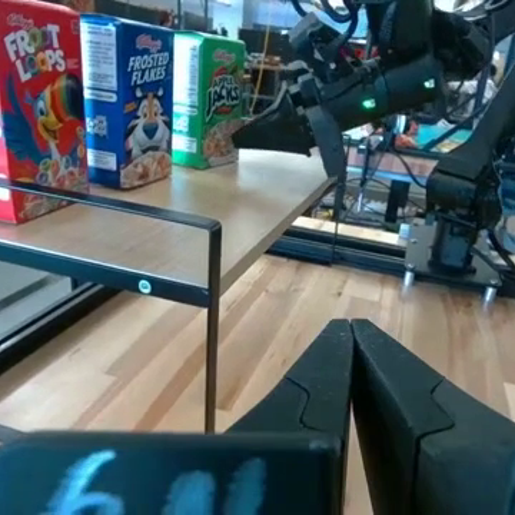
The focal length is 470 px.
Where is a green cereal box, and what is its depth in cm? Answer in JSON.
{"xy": [209, 65], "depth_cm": 42.1}
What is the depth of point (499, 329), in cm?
53.5
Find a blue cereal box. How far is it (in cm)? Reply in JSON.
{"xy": [126, 45], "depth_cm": 32.1}
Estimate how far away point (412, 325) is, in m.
0.523
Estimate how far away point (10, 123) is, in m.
0.251
